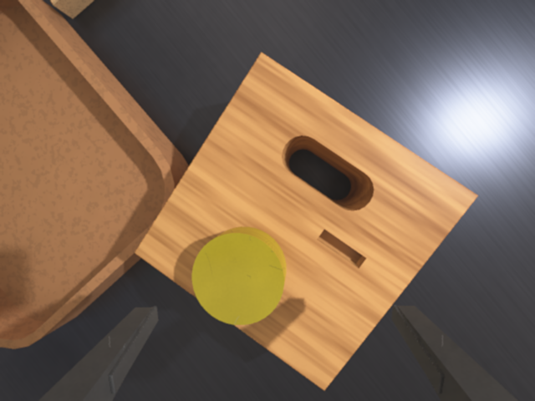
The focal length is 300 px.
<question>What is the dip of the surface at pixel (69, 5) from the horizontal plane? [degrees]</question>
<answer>90°</answer>
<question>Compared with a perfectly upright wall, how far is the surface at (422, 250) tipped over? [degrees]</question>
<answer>90°</answer>
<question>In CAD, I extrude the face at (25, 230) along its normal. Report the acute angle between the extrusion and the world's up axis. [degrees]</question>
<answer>0°</answer>
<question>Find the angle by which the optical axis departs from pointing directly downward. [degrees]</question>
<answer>8°</answer>
